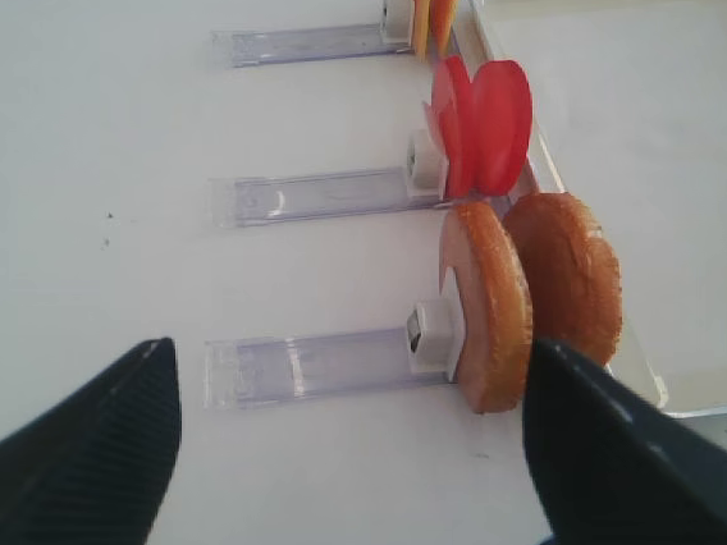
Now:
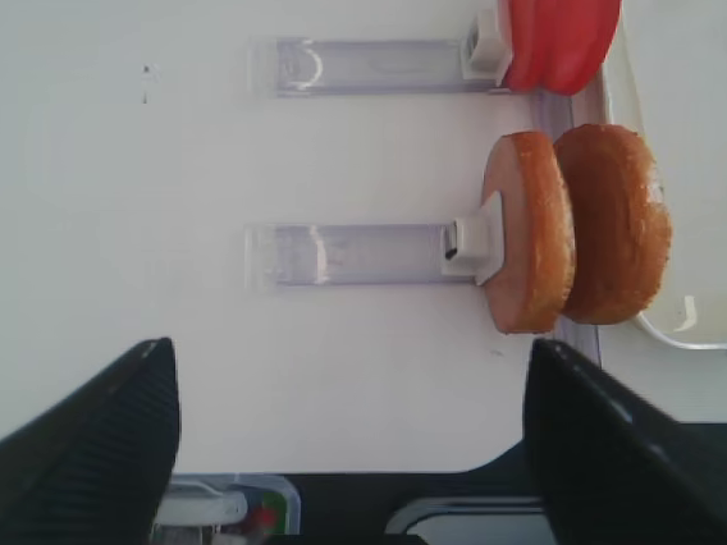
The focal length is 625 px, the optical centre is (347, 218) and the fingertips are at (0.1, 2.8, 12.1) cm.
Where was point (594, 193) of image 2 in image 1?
[538, 249]
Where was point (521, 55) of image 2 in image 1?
[455, 159]
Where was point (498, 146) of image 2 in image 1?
[444, 226]
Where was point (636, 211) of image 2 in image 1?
[578, 247]
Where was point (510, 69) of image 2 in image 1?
[448, 176]
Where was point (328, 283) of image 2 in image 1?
[295, 397]
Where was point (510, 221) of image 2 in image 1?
[464, 287]
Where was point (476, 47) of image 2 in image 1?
[415, 163]
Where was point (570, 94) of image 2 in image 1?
[506, 191]
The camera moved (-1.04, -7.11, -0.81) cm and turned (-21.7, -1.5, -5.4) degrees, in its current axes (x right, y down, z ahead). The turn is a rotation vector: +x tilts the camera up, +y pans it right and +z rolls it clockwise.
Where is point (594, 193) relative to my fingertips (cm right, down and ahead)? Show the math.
In image 1: (538, 249)
Lens distortion: small
With the camera's turn undone = (538, 249) rotated by (21.7, 1.5, 5.4) degrees = (574, 25)
Parallax in y = 25 - 193 = -168 px
Pixels from centre = 25 - 218 = -193 px
Depth = (focal length * move down - pixels from centre * move ahead) / parallax = (625 * (-7.11) - (-193) * (-0.81)) / (-168) = (-4443.75 - 156.33) / (-168) = -4600.08 / (-168) = 27.4 cm
Right of the camera = (x - centre x) * depth / focal length = (594 - 347) * 27.4 / 625 = 10.8 cm
Down from the camera = (y - centre y) * depth / focal length = (193 - 218) * 27.4 / 625 = -1.1 cm
Offset = (right, down, depth) - fingertips = (10.8, -1.1, 27.4) - (0.1, 2.8, 12.1) = (10.7, -3.9, 15.3) cm
Would the fingertips close on that exact spot? no
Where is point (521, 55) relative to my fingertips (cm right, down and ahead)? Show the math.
In image 1: (455, 159)
Lens distortion: small
With the camera's turn undone = (455, 159) rotated by (21.7, 1.5, 5.4) degrees = (503, -89)
Parallax in y = -89 - 55 = -144 px
Pixels from centre = -89 - 218 = -307 px
Depth = (focal length * move down - pixels from centre * move ahead) / parallax = (625 * (-7.11) - (-307) * (-0.81)) / (-144) = (-4443.75 - 248.67) / (-144) = -4692.42 / (-144) = 32.6 cm
Right of the camera = (x - centre x) * depth / focal length = (521 - 347) * 32.6 / 625 = 9.1 cm
Down from the camera = (y - centre y) * depth / focal length = (55 - 218) * 32.6 / 625 = -8.5 cm
Offset = (right, down, depth) - fingertips = (9.1, -8.5, 32.6) - (0.1, 2.8, 12.1) = (9.0, -11.3, 20.5) cm
Would the fingertips close on that exact spot? no
